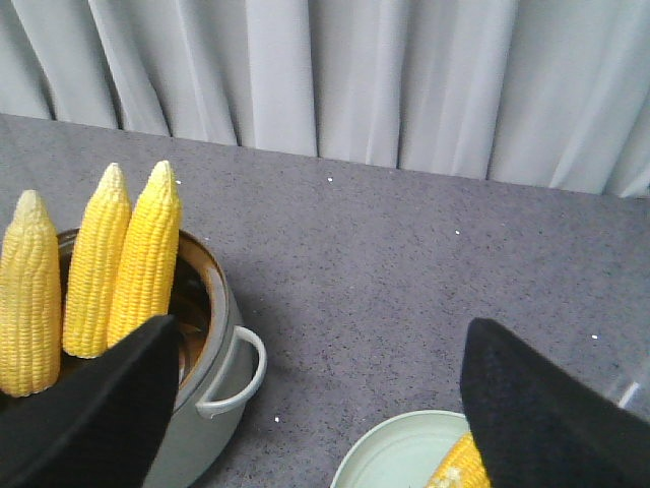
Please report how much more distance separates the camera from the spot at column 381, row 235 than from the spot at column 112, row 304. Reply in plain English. From the camera, the spot at column 381, row 235 is more distant than the spot at column 112, row 304 by 20.2 cm.
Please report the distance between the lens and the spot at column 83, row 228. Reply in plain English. The distance from the camera to the spot at column 83, row 228 is 44.9 cm.
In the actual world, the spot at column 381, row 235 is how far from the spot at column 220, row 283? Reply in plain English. The estimated distance from the spot at column 220, row 283 to the spot at column 381, row 235 is 28.2 cm.
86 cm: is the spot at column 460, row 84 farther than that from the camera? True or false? false
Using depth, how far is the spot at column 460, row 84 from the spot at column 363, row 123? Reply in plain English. The vector from the spot at column 460, row 84 to the spot at column 363, row 123 has a length of 14.6 cm.
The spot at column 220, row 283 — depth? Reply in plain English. From the viewpoint of this photo, the spot at column 220, row 283 is 43.8 cm away.
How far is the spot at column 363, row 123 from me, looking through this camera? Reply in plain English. The depth of the spot at column 363, row 123 is 72.8 cm.
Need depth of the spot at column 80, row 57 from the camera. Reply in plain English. The camera is separated from the spot at column 80, row 57 by 76.4 cm.
